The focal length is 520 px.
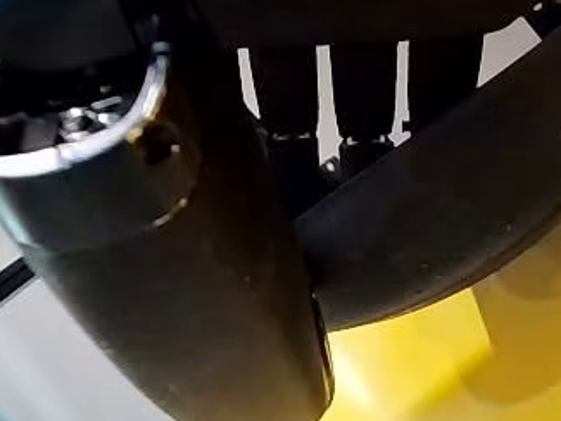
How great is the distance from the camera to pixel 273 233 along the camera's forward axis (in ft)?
0.212

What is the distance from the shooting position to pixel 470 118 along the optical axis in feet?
0.249

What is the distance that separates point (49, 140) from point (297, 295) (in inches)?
1.37

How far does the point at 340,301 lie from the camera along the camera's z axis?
0.079m

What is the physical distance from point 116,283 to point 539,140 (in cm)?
6.1

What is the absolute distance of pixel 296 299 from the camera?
0.070 m

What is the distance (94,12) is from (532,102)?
59mm

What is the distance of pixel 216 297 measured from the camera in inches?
2.41

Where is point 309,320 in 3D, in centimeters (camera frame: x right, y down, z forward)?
(0.4, 1.6, 7.3)

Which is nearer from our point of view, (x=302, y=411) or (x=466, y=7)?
(x=466, y=7)

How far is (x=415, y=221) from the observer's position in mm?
76

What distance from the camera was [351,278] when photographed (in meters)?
0.077

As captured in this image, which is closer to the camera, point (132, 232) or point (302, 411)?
point (132, 232)

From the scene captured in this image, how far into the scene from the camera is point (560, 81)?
7.3cm

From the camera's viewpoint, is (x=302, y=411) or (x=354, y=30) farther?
(x=302, y=411)

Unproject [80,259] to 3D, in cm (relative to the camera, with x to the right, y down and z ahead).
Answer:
(-2.1, 0.5, 5.6)

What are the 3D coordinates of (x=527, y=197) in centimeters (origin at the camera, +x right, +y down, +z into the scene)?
(3.7, -0.2, 7.6)

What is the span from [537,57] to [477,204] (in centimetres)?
2.2

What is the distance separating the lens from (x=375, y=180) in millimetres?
76
